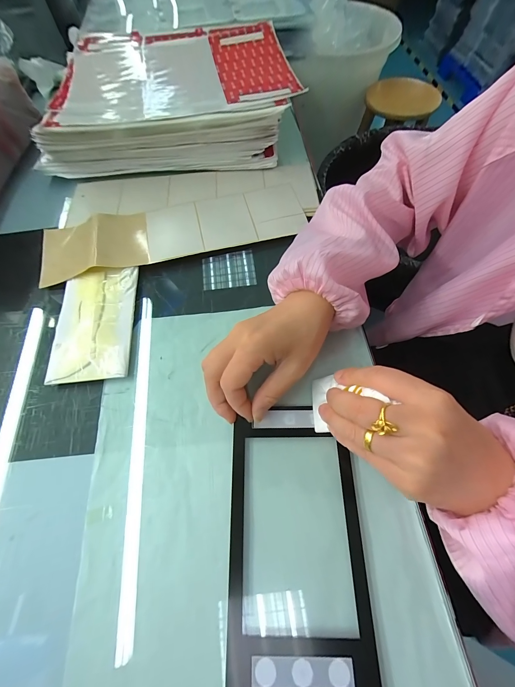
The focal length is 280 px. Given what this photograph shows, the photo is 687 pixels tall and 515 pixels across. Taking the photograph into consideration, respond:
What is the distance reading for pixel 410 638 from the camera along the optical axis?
7.61 inches

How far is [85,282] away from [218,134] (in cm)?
25.3

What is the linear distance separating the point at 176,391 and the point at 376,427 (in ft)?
0.61

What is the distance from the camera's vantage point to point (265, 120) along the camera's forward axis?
348mm

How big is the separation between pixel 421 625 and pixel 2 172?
70.8cm

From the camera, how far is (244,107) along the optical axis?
35.0 centimetres

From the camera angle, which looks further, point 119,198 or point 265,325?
point 119,198

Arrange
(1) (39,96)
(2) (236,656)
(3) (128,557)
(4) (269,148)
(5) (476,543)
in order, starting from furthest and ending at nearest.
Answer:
(1) (39,96)
(4) (269,148)
(3) (128,557)
(2) (236,656)
(5) (476,543)

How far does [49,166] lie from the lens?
0.39 meters

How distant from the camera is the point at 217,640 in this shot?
0.634 ft

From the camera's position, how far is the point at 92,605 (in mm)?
208

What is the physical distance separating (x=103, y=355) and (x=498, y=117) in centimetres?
40.9

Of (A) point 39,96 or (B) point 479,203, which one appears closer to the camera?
(B) point 479,203

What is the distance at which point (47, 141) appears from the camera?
350 millimetres

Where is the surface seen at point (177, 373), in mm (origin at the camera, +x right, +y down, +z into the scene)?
(-82, 31, 285)

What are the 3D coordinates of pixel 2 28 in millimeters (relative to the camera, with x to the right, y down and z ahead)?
(-346, -427, 376)

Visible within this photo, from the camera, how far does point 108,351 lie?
0.28m

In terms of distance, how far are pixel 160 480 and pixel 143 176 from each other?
0.41m

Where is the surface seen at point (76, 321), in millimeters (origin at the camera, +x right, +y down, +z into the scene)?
(-195, -24, 298)

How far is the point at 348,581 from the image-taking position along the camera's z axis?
0.675ft

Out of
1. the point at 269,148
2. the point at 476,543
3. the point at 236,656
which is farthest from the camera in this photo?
the point at 269,148

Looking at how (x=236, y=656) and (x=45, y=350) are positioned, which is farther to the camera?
(x=45, y=350)

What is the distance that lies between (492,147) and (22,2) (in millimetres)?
847
